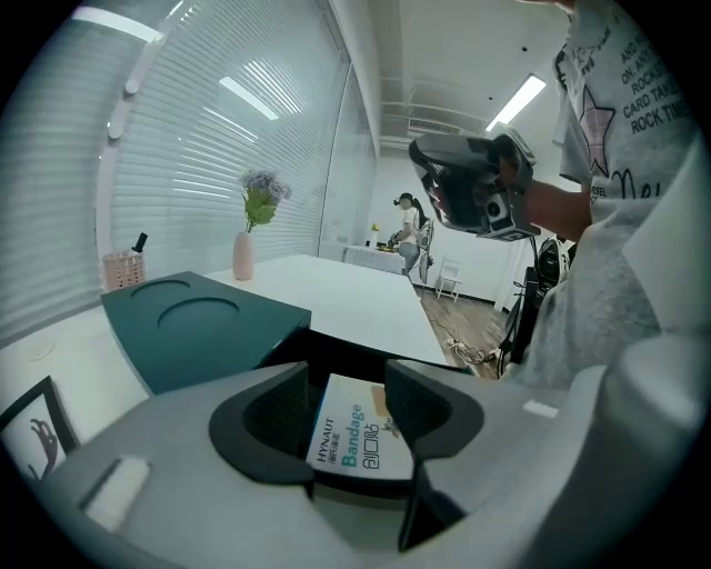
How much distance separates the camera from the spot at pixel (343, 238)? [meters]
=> 1.769
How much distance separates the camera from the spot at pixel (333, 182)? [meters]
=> 1.166
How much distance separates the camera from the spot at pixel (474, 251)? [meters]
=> 3.117
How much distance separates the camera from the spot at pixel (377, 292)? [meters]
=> 0.520
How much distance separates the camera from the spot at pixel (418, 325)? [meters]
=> 0.346
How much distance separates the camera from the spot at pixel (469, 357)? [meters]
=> 1.457
